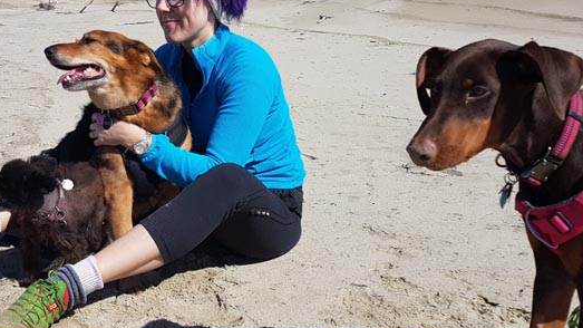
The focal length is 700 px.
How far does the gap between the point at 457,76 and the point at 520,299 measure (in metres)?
1.62

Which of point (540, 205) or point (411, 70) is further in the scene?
point (411, 70)

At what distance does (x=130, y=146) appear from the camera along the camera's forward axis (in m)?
3.37

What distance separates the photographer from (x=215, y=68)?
3583 mm

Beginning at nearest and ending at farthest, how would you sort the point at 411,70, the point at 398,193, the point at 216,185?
the point at 216,185 → the point at 398,193 → the point at 411,70

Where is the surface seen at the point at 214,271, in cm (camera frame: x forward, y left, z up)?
(376, 41, -57)

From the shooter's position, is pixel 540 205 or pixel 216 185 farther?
pixel 216 185

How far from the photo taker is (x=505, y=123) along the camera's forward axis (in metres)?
2.34

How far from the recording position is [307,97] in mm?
7170

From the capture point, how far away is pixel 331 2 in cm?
1207

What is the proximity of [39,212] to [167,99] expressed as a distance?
0.90 metres

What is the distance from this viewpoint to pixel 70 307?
2.96 metres

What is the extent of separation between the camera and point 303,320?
130 inches

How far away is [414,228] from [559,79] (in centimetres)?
221

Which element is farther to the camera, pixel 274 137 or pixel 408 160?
pixel 408 160

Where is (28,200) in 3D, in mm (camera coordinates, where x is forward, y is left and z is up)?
(3327, 1281, -179)

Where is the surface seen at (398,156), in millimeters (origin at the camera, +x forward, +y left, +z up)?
(5487, -818, 60)

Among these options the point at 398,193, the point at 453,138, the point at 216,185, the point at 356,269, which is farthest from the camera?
the point at 398,193

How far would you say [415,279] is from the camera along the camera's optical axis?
367 centimetres

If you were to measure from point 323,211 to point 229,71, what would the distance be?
4.70 feet

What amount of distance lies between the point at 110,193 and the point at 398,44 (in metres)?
6.36

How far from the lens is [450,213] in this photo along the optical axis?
14.8ft

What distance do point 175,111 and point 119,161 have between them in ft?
1.40
